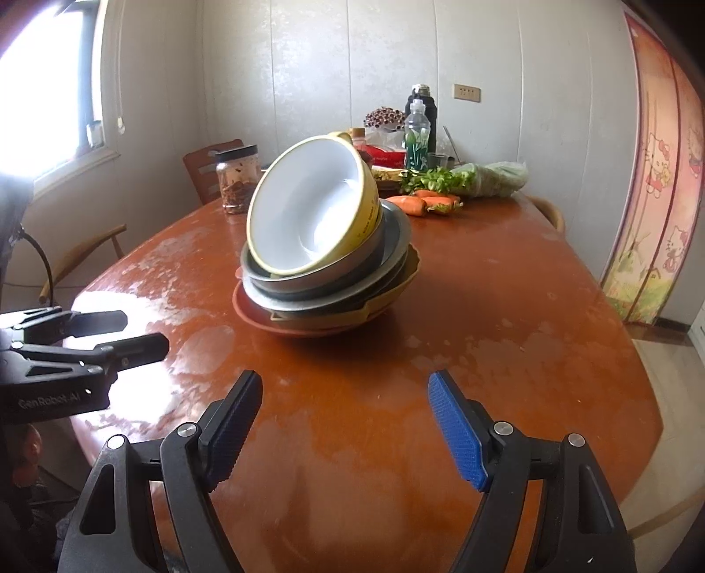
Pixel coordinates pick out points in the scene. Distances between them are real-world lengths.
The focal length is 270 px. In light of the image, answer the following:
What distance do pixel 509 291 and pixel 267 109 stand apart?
1.407 metres

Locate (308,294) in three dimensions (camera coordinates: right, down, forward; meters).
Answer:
(-0.026, -0.004, 0.178)

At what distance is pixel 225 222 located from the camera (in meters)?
0.483

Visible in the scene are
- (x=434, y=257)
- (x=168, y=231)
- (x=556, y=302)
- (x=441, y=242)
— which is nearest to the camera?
(x=556, y=302)

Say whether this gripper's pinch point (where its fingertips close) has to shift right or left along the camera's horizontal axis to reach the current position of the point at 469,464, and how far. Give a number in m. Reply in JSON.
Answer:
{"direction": "right", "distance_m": 0.037}

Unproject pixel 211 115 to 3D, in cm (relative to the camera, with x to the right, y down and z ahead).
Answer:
(-78.2, -107.2, 115.1)

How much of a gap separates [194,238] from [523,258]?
550mm

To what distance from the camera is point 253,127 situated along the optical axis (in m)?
1.173

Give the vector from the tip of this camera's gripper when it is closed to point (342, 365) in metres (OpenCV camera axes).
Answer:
(-0.005, 0.012, 0.076)

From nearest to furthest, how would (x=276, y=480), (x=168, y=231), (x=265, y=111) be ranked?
(x=276, y=480) → (x=168, y=231) → (x=265, y=111)

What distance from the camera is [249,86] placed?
1.022 m

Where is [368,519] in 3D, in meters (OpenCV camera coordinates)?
(0.012, 0.119, 0.114)

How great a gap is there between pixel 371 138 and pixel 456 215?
415 millimetres

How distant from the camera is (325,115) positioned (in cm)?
107.5

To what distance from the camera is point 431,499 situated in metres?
0.120

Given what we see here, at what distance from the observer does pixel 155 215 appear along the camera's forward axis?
3.472 feet

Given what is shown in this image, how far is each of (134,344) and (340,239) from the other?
0.140 metres

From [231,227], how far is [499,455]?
0.504 metres

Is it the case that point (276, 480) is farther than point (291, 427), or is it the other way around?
point (291, 427)

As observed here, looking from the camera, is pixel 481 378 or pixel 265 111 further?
pixel 265 111

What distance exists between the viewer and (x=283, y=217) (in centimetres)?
22.8

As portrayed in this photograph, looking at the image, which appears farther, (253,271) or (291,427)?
(253,271)

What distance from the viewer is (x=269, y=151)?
125.1cm

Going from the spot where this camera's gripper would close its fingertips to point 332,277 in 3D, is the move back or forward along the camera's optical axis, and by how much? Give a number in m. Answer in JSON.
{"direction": "forward", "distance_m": 0.041}

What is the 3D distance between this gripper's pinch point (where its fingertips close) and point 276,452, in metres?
0.077

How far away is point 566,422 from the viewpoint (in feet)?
0.461

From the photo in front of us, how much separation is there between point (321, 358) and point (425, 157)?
650 mm
